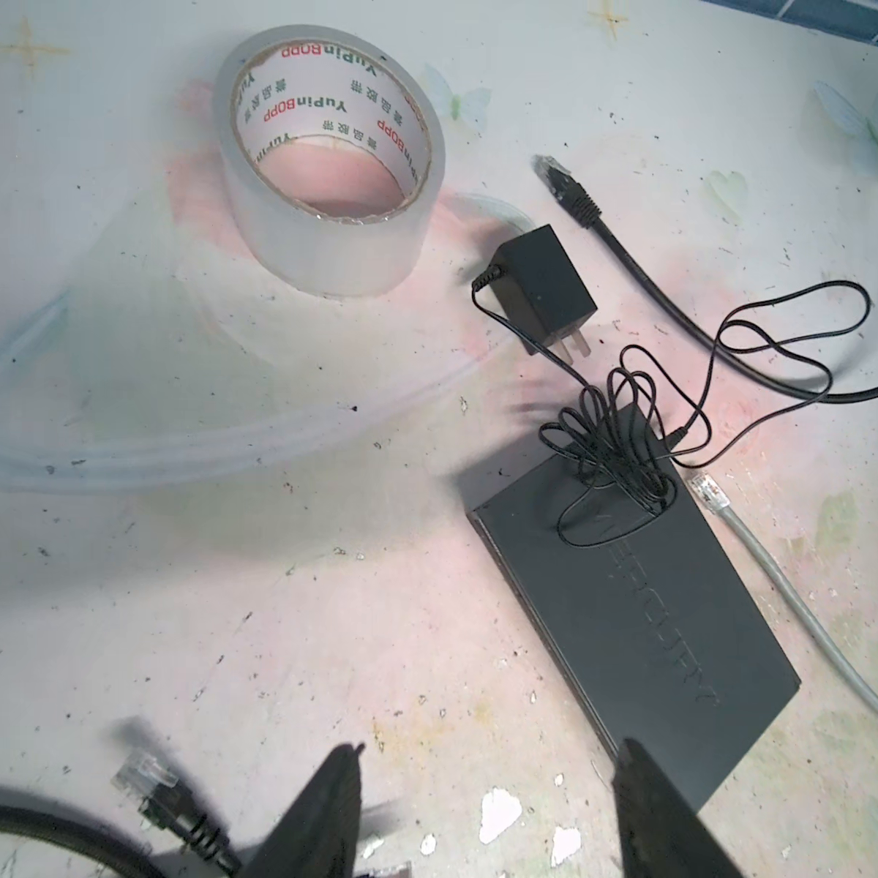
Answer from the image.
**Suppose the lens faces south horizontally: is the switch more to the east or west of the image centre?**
west

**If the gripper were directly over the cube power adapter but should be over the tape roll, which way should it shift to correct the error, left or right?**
left

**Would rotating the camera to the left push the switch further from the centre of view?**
yes

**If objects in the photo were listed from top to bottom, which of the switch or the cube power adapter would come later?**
the switch

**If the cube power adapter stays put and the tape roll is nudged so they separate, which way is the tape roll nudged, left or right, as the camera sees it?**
left

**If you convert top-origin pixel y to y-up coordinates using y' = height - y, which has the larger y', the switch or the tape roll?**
the tape roll

